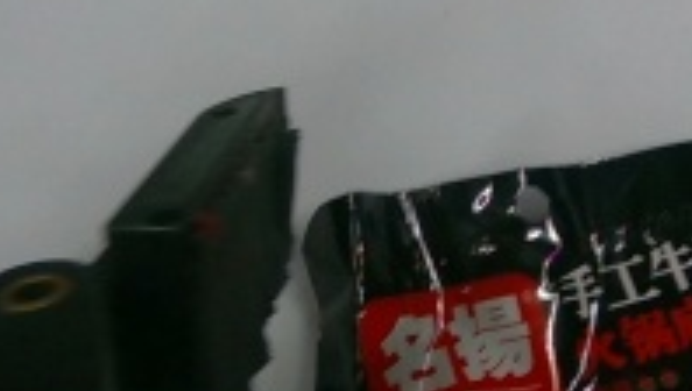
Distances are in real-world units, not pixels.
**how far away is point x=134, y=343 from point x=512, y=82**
142 millimeters

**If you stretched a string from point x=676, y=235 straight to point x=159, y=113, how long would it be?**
124 millimeters

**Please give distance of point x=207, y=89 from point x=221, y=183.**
117 millimeters

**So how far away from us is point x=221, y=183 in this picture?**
80 millimeters

